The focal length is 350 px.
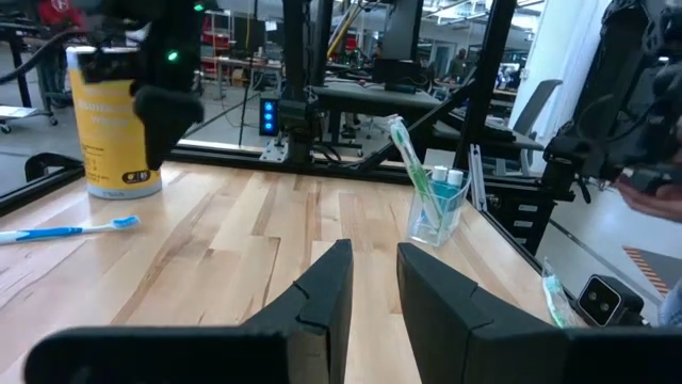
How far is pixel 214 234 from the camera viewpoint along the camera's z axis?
39.9cm

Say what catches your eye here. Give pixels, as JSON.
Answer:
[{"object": "green-handled toothbrush", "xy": [410, 160]}, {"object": "small clear plastic cup", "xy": [437, 208]}]

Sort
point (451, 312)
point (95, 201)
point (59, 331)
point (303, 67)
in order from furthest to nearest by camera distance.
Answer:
point (303, 67), point (95, 201), point (59, 331), point (451, 312)

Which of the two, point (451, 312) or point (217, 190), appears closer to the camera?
point (451, 312)

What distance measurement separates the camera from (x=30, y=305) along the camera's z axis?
11.51 inches

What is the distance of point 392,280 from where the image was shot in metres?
0.366

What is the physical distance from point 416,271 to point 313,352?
0.141ft

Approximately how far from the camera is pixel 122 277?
1.072 ft

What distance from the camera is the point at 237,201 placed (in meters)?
0.475

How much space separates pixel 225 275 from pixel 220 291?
22 millimetres

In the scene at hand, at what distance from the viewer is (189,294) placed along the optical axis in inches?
12.41

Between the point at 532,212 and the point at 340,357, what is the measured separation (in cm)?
86.3

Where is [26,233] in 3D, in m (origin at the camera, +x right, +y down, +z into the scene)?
(-0.343, 0.041, 0.368)

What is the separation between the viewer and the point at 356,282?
35.6 cm

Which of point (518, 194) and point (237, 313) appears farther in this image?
point (518, 194)

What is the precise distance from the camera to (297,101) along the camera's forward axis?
662mm

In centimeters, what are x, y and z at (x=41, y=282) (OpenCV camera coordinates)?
(-28.1, 8.0, 31.6)

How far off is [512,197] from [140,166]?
0.732m
